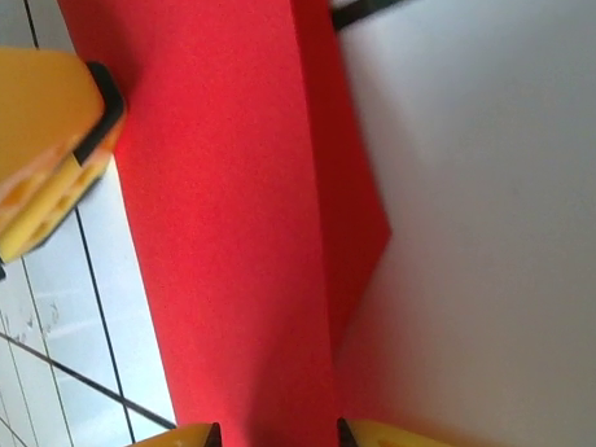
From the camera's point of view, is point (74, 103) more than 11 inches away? no
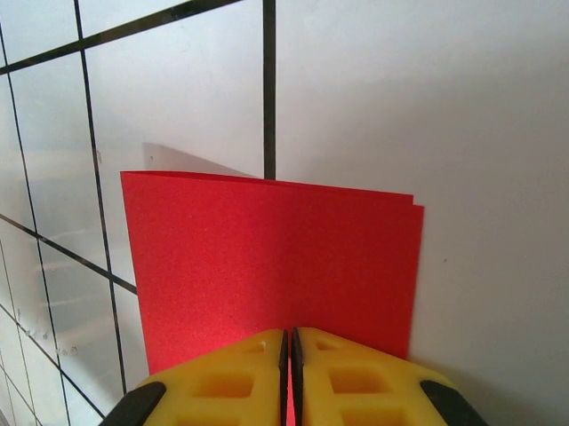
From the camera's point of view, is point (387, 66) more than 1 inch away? yes
